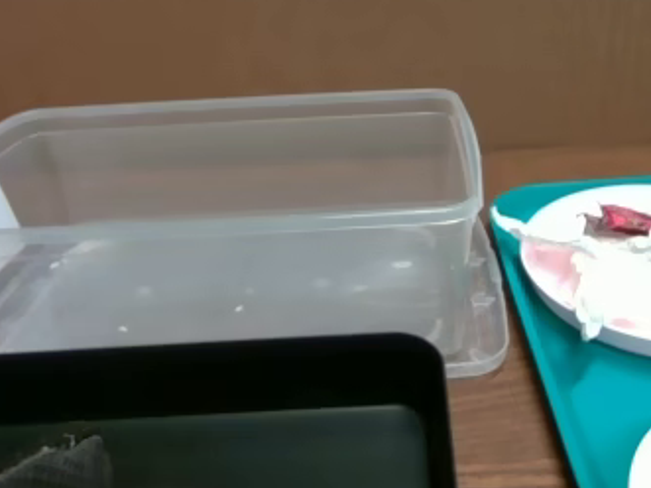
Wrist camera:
the point at <16, 292> z distance from camera (centimetres)	34.1
foreground pick, the point at <120, 241> vs the point at <604, 180>	point at <120, 241>
range the point at <107, 412> to the point at <604, 180> (centimetres)	38.2
